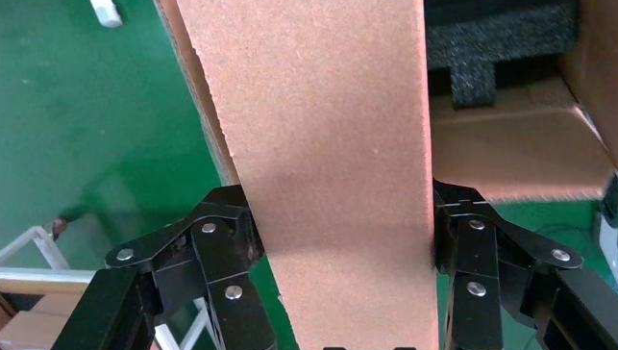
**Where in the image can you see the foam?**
x=502, y=30

